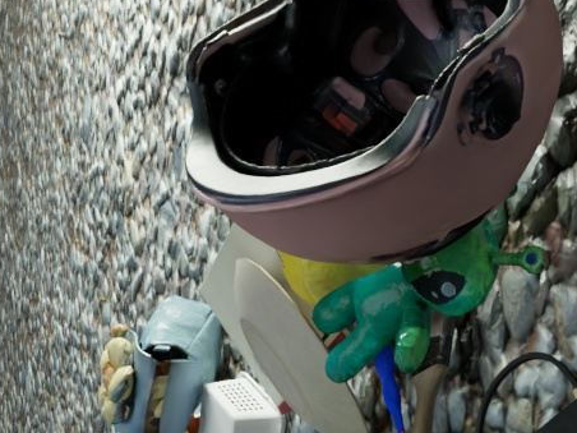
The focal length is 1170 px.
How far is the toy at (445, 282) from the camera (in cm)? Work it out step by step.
Opposite edges: (324, 363), (547, 252)
Actual size: about 17.0 cm
Size in the image = sqrt((547 - 324)^2 + (363 - 252)^2) = 249 px
Distance = focal length * actual size / size in the image = 1170 * 17.0 / 249 = 79.9 cm
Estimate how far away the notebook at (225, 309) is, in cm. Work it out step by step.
Opposite edges: (209, 263), (294, 405)
Actual size: about 14.9 cm
Size in the image = sqrt((294 - 209)^2 + (405 - 263)^2) = 165 px
Distance = focal length * actual size / size in the image = 1170 * 14.9 / 165 = 105.7 cm
